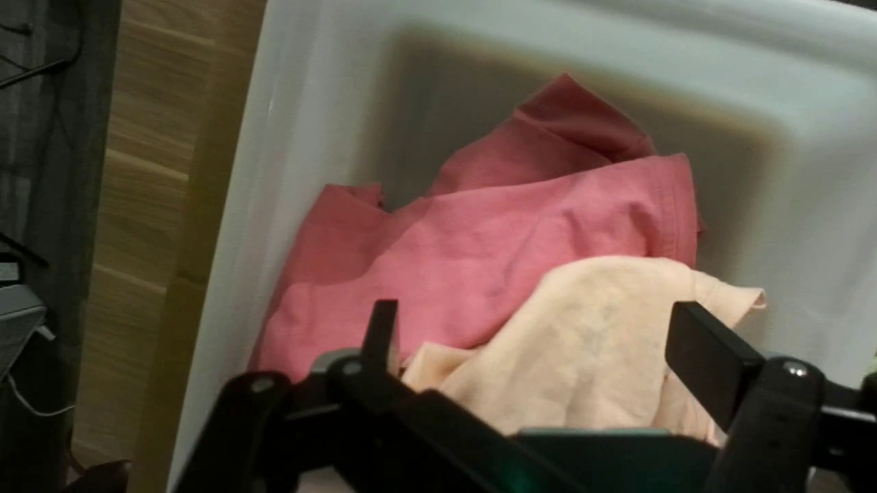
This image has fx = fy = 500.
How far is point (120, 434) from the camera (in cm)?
74.5
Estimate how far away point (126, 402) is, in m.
0.73
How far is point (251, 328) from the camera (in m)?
0.27
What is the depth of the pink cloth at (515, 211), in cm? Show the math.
True size ≈ 20.3 cm
Edges: (275, 302), (665, 156)
Size in pixels = √((665 − 275)² + (302 − 156)²) = 416 px
Distance from the camera = focal length × true size ÷ size in pixels = 500 × 20.3 ÷ 416 = 24.4 cm
